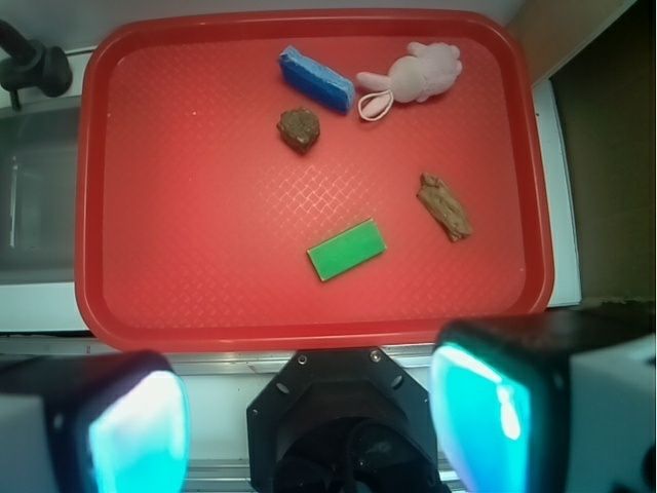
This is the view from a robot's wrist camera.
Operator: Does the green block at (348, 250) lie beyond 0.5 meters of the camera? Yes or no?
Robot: no
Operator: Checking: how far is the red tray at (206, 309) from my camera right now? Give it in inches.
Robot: Close to 11.4 inches.
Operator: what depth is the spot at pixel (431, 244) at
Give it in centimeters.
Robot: Around 30.0 centimeters.
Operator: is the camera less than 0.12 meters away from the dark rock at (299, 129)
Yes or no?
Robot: no
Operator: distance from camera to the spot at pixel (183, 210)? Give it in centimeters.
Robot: About 29.5 centimeters from the camera.
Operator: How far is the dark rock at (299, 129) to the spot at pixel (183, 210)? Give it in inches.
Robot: 4.8 inches or so.
